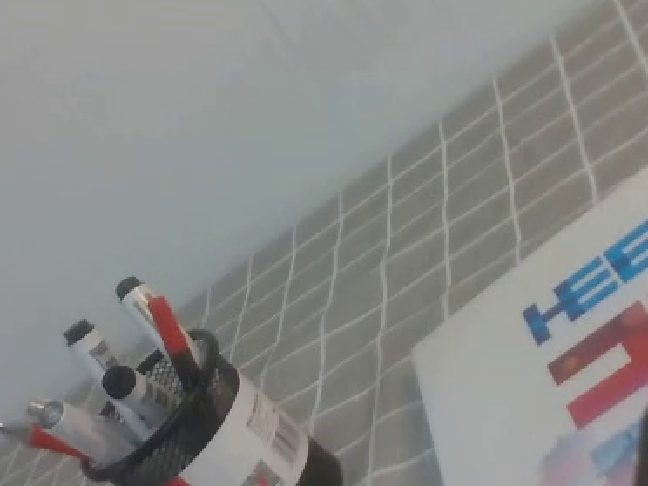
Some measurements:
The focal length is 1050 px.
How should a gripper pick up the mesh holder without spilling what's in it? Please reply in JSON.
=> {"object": "mesh holder", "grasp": "around the outside of its body", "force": "gentle but firm", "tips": ["keep it upright", "avoid knocking the items sticking out of the top", "lift slowly"]}
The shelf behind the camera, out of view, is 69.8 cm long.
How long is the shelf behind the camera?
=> 69.8 cm
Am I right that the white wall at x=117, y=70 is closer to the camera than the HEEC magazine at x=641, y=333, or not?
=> No
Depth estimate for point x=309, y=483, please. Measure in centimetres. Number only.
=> 50.6
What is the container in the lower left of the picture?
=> A black mesh pen holder
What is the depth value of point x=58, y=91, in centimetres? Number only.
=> 80.9
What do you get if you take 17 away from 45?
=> Taking 17 away from 45 leaves 28.
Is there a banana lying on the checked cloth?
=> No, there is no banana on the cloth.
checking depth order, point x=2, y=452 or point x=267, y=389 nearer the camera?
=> point x=267, y=389
